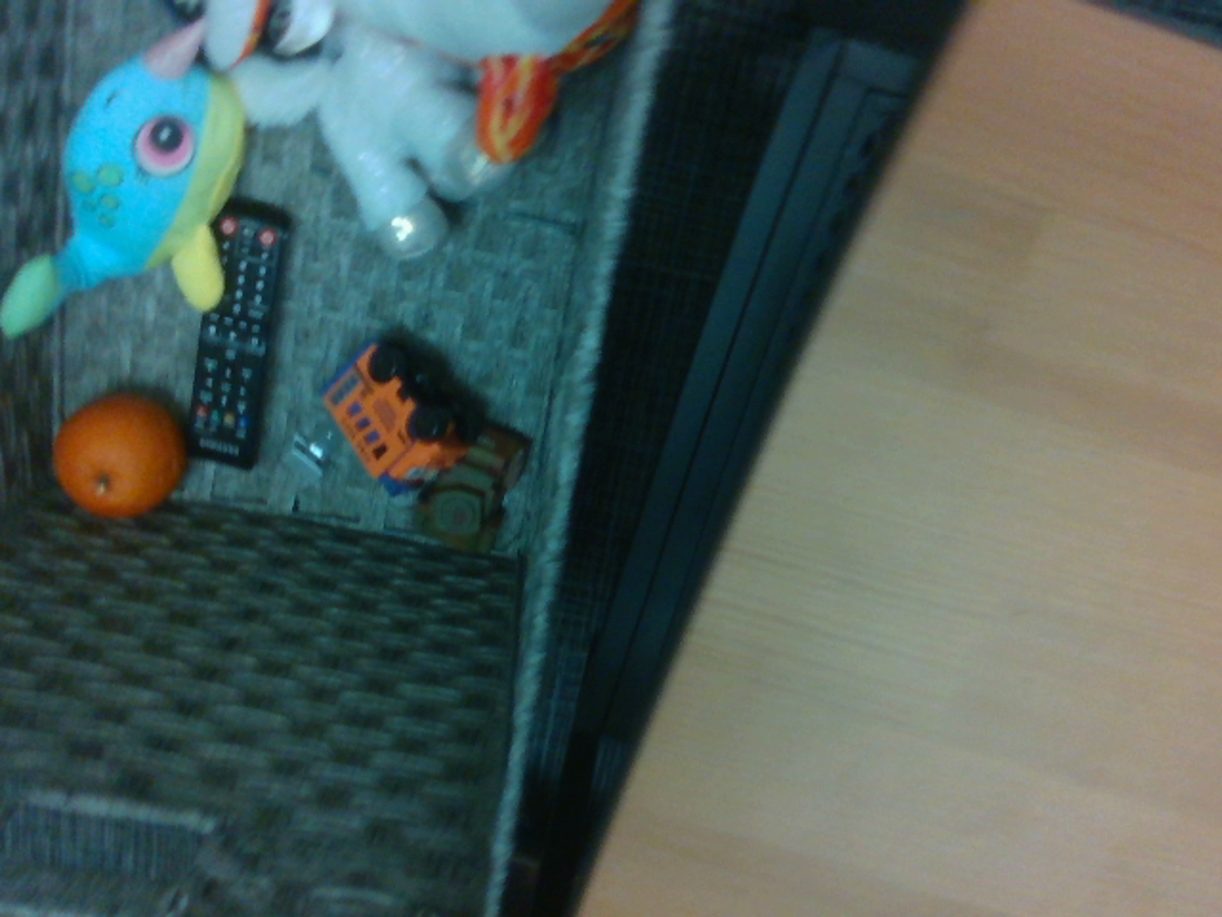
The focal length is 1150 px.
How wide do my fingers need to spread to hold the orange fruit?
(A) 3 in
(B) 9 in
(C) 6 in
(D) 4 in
(A) 3 in
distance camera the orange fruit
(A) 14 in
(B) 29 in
(B) 29 in
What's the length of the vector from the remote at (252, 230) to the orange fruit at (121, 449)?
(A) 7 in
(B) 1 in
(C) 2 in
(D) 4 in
(A) 7 in
